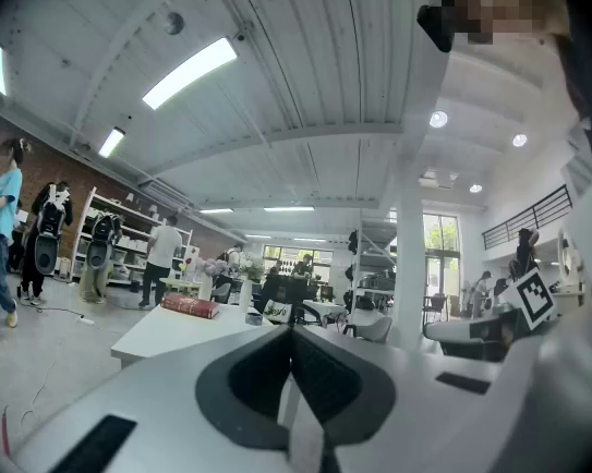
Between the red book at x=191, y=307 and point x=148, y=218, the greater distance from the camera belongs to point x=148, y=218.
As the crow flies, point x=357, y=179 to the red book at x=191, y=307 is 3.11 metres.
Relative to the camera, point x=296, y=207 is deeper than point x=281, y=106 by 1.91 metres.
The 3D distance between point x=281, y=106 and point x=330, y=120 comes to 0.62 metres.
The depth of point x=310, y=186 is 3.39 metres.
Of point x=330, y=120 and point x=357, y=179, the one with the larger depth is point x=357, y=179.
